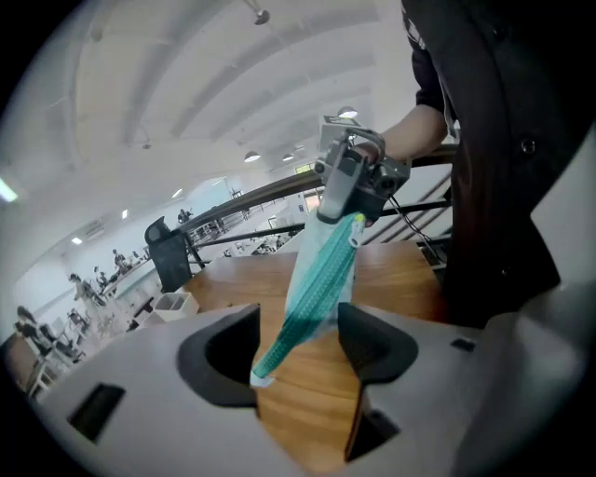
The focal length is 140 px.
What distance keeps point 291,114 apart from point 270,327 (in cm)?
550.3

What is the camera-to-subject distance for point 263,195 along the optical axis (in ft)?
2.13

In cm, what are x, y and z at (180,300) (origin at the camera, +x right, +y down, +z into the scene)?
(-41.6, 23.3, 37.7)

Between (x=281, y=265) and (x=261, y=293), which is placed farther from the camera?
(x=281, y=265)

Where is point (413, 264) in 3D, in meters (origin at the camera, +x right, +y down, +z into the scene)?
(0.297, 0.077, 0.298)

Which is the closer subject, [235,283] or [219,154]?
[235,283]

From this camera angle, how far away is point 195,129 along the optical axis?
2918mm

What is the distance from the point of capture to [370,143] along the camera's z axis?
150 millimetres

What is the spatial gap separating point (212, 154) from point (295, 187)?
202.54 inches

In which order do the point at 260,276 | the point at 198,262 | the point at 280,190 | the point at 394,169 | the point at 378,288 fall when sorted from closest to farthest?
the point at 394,169 → the point at 378,288 → the point at 260,276 → the point at 280,190 → the point at 198,262

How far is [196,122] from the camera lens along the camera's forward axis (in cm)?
271.9

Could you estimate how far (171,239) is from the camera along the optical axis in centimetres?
85.0

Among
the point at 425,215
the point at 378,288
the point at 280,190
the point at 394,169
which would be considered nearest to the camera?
the point at 394,169

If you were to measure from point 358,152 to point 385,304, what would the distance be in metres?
0.28

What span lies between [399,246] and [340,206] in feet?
1.23

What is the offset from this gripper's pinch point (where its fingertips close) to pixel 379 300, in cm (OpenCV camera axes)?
(16.3, 8.6, 14.4)

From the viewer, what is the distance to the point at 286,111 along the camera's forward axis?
11.910 ft

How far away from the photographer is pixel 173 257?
2.816 ft

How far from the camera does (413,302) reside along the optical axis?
0.21m

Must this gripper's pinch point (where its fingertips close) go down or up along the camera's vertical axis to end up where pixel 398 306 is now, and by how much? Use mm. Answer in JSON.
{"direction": "down", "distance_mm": 90}

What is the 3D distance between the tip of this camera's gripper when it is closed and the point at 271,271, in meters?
0.40

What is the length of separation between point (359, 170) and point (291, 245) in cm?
260.8

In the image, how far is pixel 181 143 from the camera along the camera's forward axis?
115.08 inches

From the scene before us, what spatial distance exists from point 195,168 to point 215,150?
1.05 meters

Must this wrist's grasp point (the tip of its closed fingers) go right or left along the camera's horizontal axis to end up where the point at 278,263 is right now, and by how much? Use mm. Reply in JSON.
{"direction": "left", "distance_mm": 83}

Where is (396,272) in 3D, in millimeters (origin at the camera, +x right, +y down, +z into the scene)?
(244, 95, 300)

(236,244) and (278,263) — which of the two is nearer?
(278,263)
